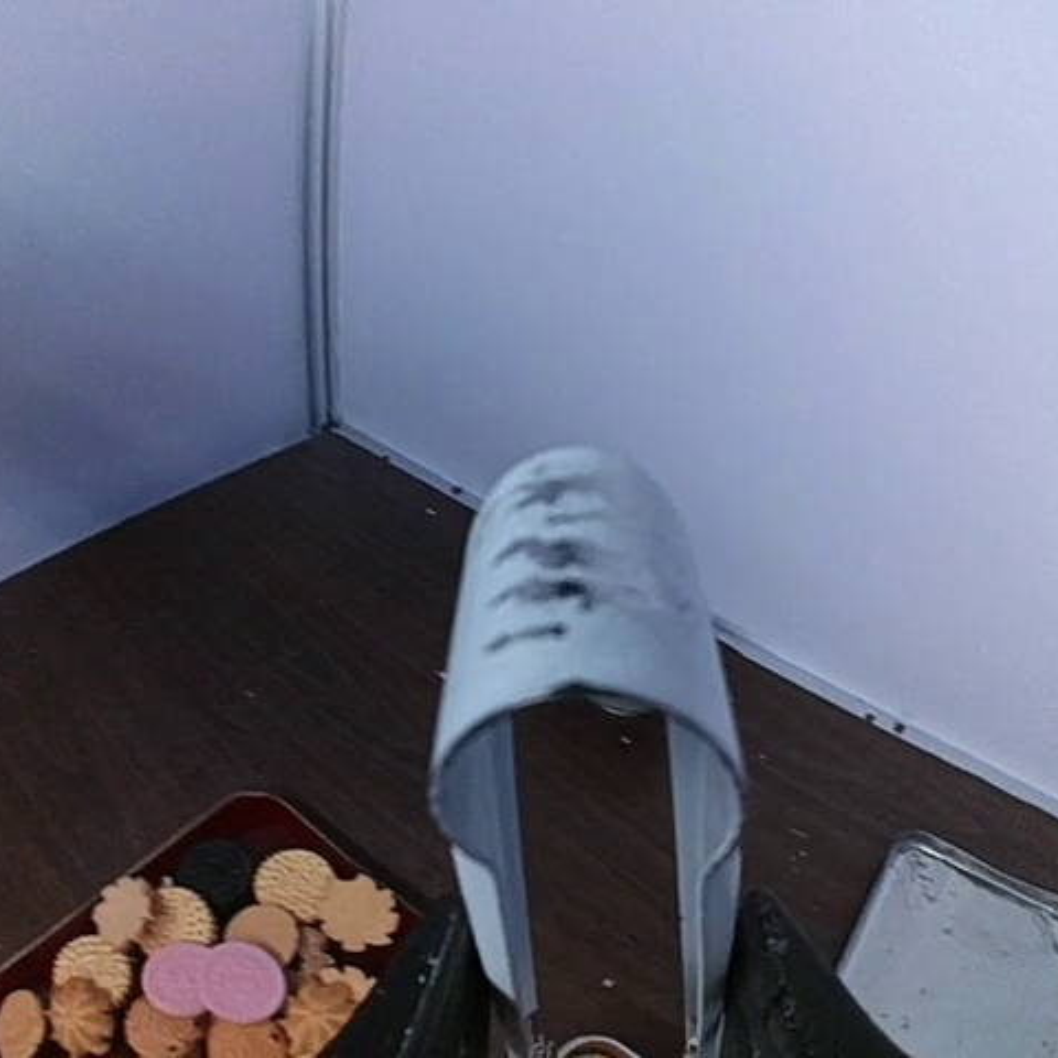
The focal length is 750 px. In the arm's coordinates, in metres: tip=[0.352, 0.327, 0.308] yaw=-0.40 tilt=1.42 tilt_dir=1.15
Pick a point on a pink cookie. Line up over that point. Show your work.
Pink cookie: at (243, 979)
Going straight down, the gripper lands: below the image
Gap right in the image: about -0.142 m
Gap up in the image: about 0.078 m
Image right, in the arm's axes = (cos(yaw), sin(yaw)) = (cos(-0.40), sin(-0.40)) = (0.921, -0.389)
Image up, in the arm's axes = (-sin(yaw), cos(yaw)) = (0.389, 0.921)
Move = gap right * image right + gap up * image up = -0.142 * (0.921, -0.389) + 0.078 * (0.389, 0.921) = (-0.100, 0.127) m
Goal = tip + move = (0.352, 0.327) + (-0.100, 0.127) = (0.252, 0.454) m
Length of the move = sqrt((-0.100)^2 + 0.127^2) = 0.162 m
Lined up before moving (within 0.02 m)? 0.162 >= 0.02, so no
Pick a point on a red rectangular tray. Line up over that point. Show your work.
Red rectangular tray: at (258, 821)
Going straight down, the gripper lands: below the image
Gap right in the image: about -0.170 m
Gap up in the image: about 0.188 m
Image right, in the arm's axes = (cos(yaw), sin(yaw)) = (cos(-0.40), sin(-0.40)) = (0.921, -0.389)
Image up, in the arm's axes = (-sin(yaw), cos(yaw)) = (0.389, 0.921)
Move = gap right * image right + gap up * image up = -0.170 * (0.921, -0.389) + 0.188 * (0.389, 0.921) = (-0.083, 0.239) m
Goal = tip + move = (0.352, 0.327) + (-0.083, 0.239) = (0.269, 0.566) m
Length of the move = sqrt((-0.083)^2 + 0.239^2) = 0.253 m
Lined up before moving (within 0.02 m)? 0.253 >= 0.02, so no
